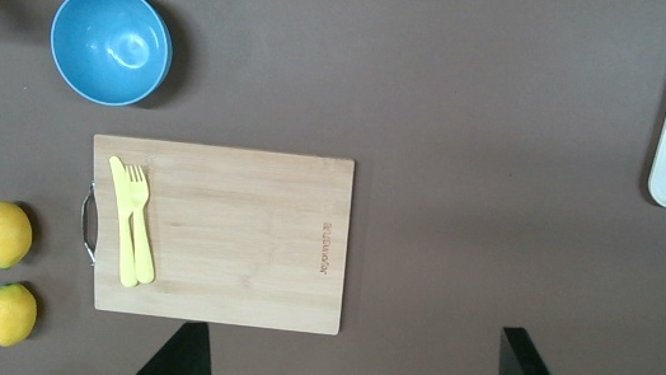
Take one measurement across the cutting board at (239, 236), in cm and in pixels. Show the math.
Real span ≈ 32.4 cm
Opposite edges: (98, 222), (346, 247)
Span in pixels = sqrt((346 - 98)^2 + (247 - 222)^2) = 249 px
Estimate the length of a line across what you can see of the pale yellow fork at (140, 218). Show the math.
Real span ≈ 15.4 cm
Opposite edges: (136, 166), (146, 282)
Span in pixels = sqrt((146 - 136)^2 + (282 - 166)^2) = 116 px
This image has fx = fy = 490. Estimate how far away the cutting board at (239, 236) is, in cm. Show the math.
Distance from the camera = focal length * real span / span in pixels = 490 * 32.4 / 249 = 63.8 cm
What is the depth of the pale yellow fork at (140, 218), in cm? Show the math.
Distance from the camera = focal length * real span / span in pixels = 490 * 15.4 / 116 = 65.1 cm
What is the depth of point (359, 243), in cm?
65.0
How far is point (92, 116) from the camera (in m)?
0.62
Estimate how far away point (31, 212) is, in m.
0.65
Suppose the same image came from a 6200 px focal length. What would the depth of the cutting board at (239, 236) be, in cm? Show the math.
Distance from the camera = focal length * real span / span in pixels = 6200 * 32.4 / 249 = 806.7 cm
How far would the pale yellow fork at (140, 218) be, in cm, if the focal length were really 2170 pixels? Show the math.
Distance from the camera = focal length * real span / span in pixels = 2170 * 15.4 / 116 = 288.1 cm
